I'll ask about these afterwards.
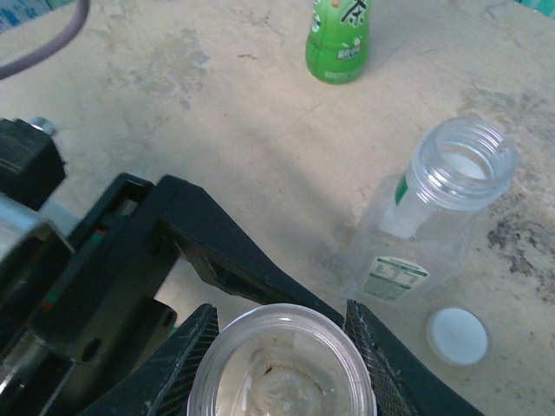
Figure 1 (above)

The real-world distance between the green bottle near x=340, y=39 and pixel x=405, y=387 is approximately 0.342 metres.
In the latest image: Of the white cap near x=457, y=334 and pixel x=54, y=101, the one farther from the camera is pixel x=54, y=101.
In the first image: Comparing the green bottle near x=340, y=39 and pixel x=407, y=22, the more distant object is pixel x=407, y=22.
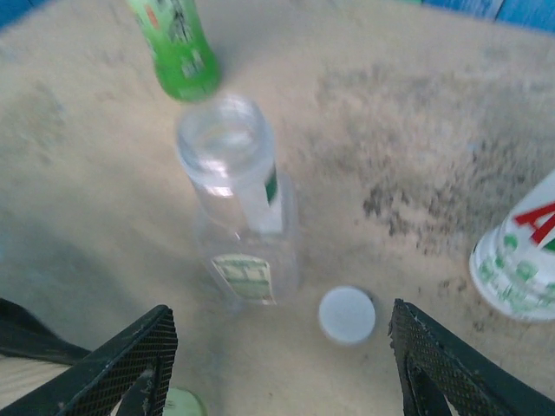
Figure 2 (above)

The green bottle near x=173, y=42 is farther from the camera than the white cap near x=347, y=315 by 0.079 metres.
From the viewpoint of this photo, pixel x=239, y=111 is 0.143 metres away.
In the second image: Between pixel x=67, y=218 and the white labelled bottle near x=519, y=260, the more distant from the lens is pixel x=67, y=218.
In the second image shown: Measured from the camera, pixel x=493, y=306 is 0.234 metres away.
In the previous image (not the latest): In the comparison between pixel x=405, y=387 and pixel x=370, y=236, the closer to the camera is pixel x=405, y=387.
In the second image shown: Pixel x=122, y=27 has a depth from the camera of 0.474 metres.
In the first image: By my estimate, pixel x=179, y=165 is 0.335 metres from the camera.
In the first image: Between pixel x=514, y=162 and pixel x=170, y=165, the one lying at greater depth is pixel x=170, y=165.
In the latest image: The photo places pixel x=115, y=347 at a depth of 0.068 metres.
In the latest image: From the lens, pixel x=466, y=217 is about 0.280 metres away.
